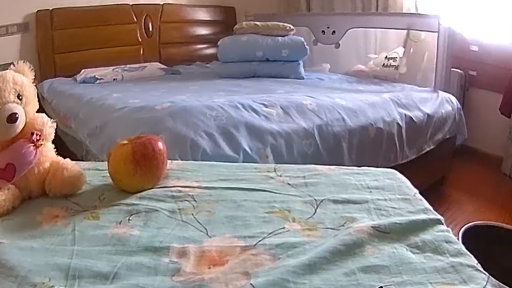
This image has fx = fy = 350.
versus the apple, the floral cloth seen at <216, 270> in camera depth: closer
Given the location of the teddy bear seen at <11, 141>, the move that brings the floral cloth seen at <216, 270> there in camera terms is 0.292 metres to the left, 0.147 metres up and 0.091 metres forward.
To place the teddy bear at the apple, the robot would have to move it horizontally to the right in the image.
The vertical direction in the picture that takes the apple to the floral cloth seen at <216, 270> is down.
